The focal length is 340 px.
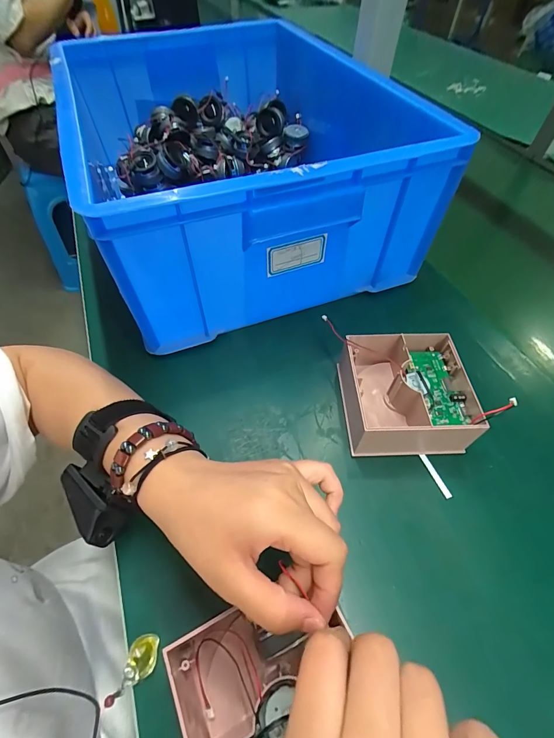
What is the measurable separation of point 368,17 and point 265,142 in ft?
0.60

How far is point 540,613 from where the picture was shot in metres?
0.24

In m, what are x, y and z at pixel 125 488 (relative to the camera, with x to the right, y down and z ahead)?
(-0.090, 0.071, 0.203)

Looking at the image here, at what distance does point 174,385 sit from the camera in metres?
0.35

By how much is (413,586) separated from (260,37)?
0.74m

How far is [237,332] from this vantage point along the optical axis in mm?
391

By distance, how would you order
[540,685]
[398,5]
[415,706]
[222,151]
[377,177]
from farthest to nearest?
[222,151], [398,5], [377,177], [540,685], [415,706]

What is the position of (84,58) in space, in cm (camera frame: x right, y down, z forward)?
(-26.5, -42.8, 47.2)

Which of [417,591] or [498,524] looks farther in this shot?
[498,524]

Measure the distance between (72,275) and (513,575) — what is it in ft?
5.62

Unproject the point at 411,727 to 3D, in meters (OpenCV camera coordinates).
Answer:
(0.046, 0.123, 0.117)

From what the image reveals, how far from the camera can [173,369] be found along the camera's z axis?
0.36 m

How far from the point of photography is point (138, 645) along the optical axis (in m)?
0.22

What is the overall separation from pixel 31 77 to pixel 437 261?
137.3 cm

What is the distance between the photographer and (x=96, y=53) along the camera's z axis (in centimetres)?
47.2

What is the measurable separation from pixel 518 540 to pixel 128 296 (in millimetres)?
386

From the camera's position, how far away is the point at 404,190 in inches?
12.62

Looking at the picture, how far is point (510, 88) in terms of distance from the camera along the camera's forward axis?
37.79 inches

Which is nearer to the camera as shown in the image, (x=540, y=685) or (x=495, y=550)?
(x=540, y=685)

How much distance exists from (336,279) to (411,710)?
34.8 cm

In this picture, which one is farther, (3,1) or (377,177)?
(3,1)

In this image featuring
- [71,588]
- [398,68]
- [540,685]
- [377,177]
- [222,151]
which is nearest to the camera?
[540,685]

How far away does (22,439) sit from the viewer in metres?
0.25
